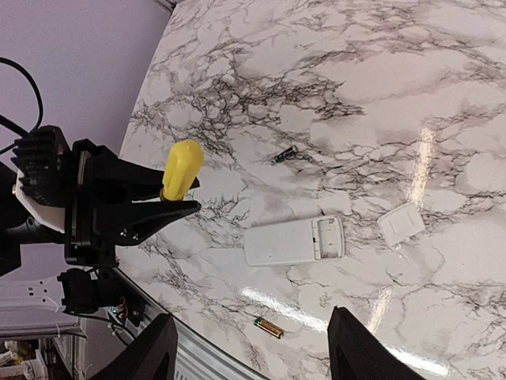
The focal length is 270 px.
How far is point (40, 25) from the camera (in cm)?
43.0
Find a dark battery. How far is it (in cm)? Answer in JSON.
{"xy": [285, 153], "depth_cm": 36.2}
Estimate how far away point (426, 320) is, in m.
0.233
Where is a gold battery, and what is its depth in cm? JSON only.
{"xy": [269, 327], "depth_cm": 33.2}
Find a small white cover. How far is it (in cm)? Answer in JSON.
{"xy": [402, 223], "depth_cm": 26.9}
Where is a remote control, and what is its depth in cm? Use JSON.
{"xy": [292, 241], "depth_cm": 32.4}
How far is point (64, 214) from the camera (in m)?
0.173
